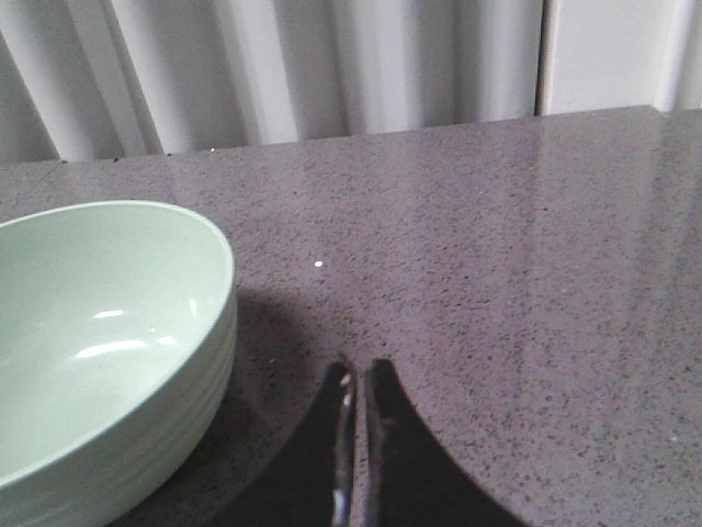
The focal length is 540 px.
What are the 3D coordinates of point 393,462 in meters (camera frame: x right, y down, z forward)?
(0.005, 0.029, 0.075)

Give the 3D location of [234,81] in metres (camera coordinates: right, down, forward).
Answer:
(-0.136, -0.191, 0.606)

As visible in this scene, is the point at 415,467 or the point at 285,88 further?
the point at 285,88

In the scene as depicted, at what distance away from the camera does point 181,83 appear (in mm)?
600

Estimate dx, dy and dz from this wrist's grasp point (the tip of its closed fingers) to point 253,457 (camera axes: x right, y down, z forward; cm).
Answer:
(-5.3, 7.3, 16.0)

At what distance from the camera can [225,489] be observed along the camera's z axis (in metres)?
0.26

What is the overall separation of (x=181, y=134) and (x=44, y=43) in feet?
0.54

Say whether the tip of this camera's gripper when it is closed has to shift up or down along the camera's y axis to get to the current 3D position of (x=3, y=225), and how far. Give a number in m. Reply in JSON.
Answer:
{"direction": "up", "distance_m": 0.047}

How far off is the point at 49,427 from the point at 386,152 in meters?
0.40

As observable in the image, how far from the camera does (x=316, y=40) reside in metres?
0.58

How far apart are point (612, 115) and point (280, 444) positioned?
0.50 m

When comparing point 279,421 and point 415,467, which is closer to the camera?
point 415,467

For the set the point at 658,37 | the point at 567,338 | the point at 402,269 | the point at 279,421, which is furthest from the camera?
the point at 658,37

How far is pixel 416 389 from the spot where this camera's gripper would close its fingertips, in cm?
19.3

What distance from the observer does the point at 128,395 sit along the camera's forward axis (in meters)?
0.31

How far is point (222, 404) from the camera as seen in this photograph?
1.017 ft

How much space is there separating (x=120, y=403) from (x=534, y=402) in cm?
22.9

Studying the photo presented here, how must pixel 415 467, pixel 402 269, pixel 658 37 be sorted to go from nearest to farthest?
pixel 415 467 → pixel 402 269 → pixel 658 37

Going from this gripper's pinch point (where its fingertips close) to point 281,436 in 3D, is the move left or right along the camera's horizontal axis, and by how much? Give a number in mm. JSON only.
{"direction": "left", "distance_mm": 40}

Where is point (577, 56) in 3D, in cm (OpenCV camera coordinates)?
(23.2, -20.4, 56.7)

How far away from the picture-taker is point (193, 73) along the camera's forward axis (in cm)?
59.7

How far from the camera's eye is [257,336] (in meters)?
0.35

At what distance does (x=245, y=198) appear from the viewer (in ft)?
1.70

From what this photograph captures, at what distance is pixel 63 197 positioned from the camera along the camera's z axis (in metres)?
0.57

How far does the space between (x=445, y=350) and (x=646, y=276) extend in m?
0.15

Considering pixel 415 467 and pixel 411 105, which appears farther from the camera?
pixel 411 105

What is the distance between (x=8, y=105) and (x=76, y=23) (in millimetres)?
143
